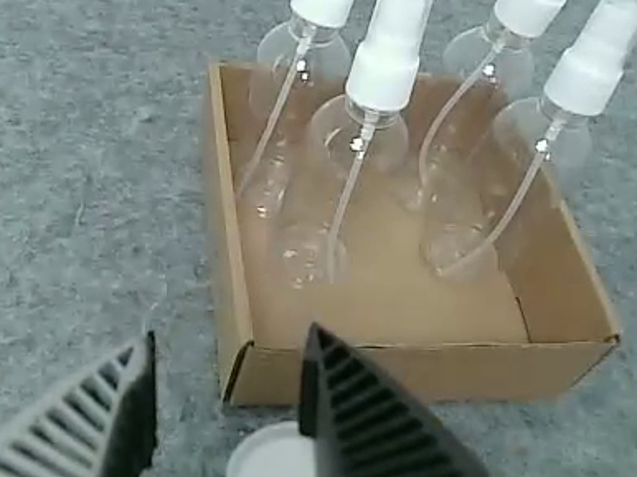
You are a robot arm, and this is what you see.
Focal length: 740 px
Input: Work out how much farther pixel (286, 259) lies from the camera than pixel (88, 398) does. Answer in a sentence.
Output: My estimate is 22.2cm.
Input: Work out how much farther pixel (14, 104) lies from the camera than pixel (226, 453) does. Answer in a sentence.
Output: My estimate is 8.3cm.
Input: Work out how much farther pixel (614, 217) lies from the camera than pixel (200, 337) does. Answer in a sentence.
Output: My estimate is 7.5cm.
